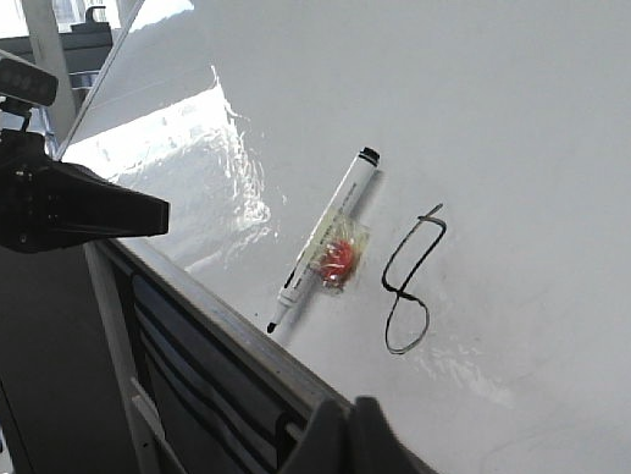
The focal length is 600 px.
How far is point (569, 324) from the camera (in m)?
0.28
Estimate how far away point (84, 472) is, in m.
1.19
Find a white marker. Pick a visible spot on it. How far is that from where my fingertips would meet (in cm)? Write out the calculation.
Where the fingertips would meet: pixel (348, 442), depth: about 11.7 cm
White marker: pixel (360, 171), depth: about 39.1 cm
Ahead = object depth - fingertip depth = 39.1 - 11.7 = 27.4 cm
Right of the fingertips: about 0.9 cm
Down from the fingertips: about -10.3 cm
Total distance = sqrt(ahead^2 + right^2 + down^2) = sqrt(27.4^2 + 0.9^2 + (-10.3)^2) = 29.3 cm
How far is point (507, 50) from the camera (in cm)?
36.2
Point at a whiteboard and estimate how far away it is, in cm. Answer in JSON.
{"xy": [564, 127], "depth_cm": 31.9}
